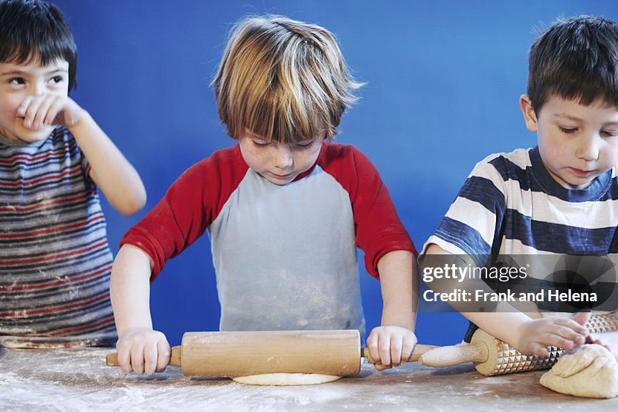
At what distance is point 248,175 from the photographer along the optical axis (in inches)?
50.0

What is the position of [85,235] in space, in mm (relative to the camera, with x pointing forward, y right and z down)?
(1455, -434, 57)

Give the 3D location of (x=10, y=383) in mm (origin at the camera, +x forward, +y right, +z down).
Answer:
(1089, -432, 256)

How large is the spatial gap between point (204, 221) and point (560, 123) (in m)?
0.60

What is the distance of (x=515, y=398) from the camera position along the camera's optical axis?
95 cm

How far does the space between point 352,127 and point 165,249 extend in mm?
1002

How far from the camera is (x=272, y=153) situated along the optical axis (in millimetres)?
1148

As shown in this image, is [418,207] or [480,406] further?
[418,207]

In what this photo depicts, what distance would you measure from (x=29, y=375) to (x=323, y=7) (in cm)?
127

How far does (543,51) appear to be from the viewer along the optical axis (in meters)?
1.17

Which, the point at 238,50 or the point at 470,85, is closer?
the point at 238,50

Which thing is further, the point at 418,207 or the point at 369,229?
the point at 418,207

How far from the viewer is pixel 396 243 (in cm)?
117

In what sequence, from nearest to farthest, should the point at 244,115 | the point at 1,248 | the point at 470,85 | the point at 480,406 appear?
the point at 480,406 → the point at 244,115 → the point at 1,248 → the point at 470,85

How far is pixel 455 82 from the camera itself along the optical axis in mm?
2004

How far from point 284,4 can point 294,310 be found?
1044 millimetres

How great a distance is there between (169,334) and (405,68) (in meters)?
1.03

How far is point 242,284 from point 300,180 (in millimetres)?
205

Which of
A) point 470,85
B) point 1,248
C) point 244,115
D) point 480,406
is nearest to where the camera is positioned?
point 480,406

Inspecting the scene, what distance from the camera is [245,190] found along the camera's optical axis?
1.27 m

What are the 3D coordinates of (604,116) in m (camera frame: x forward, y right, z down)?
(1.08, 0.44, -0.13)

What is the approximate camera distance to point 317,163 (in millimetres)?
1293

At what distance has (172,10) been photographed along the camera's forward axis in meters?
2.09
